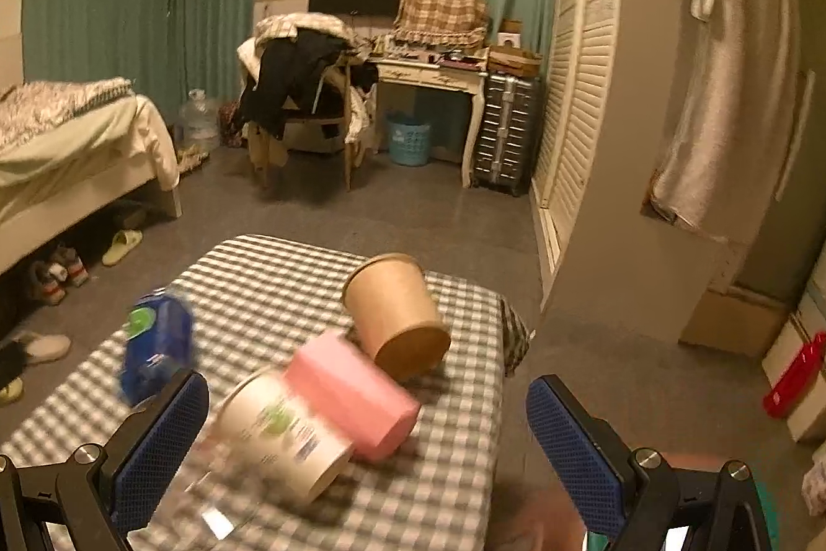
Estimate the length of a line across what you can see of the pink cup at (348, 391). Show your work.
Real span ~ 10.3 cm
Endpoints: (301, 347), (402, 442)
Apparent span = sqrt((402 - 301)**2 + (442 - 347)**2) = 139 px
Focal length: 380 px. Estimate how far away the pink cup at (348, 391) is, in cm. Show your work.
Distance = focal length * real span / apparent span = 380 * 10.3 / 139 = 28.2 cm
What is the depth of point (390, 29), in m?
2.221
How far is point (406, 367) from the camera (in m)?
0.327
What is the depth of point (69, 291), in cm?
110.8
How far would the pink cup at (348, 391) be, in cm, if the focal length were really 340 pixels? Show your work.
Distance = focal length * real span / apparent span = 340 * 10.3 / 139 = 25.2 cm
